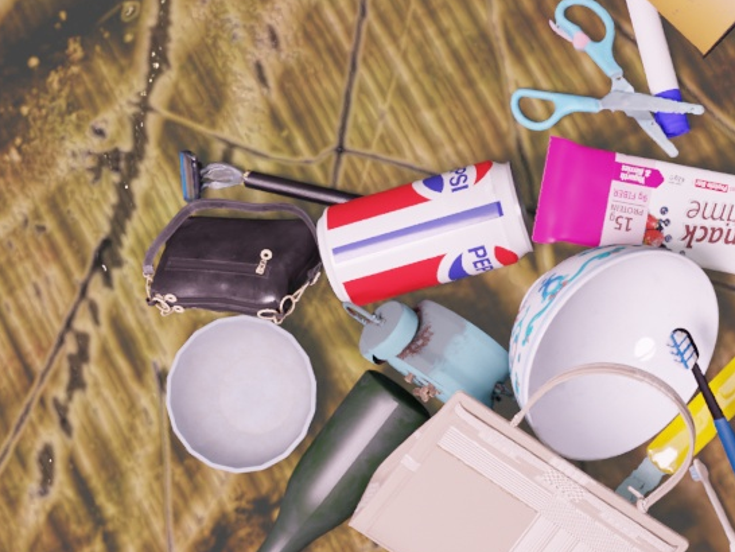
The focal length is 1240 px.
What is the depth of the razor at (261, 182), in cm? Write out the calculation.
Edge pixels: (182, 190), (357, 194)
Actual size across the line of sight ~ 12.3 cm
Size in the image = sqrt((357 - 182)**2 + (194 - 190)**2) = 175 px
Distance = focal length * actual size / size in the image = 1240 * 12.3 / 175 = 87.2 cm
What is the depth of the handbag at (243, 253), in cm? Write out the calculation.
Edge pixels: (143, 264), (321, 262)
Actual size across the line of sight ~ 12.1 cm
Size in the image = sqrt((321 - 143)**2 + (264 - 262)**2) = 178 px
Distance = focal length * actual size / size in the image = 1240 * 12.1 / 178 = 84.3 cm
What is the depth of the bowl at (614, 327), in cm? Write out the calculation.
Edge pixels: (614, 246), (614, 457)
Actual size across the line of sight ~ 13.4 cm
Size in the image = 457 - 246 = 211 px
Distance = focal length * actual size / size in the image = 1240 * 13.4 / 211 = 78.7 cm
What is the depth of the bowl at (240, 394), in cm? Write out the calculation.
Edge pixels: (240, 315), (240, 473)
Actual size across the line of sight ~ 10.9 cm
Size in the image = 473 - 315 = 158 px
Distance = focal length * actual size / size in the image = 1240 * 10.9 / 158 = 85.5 cm
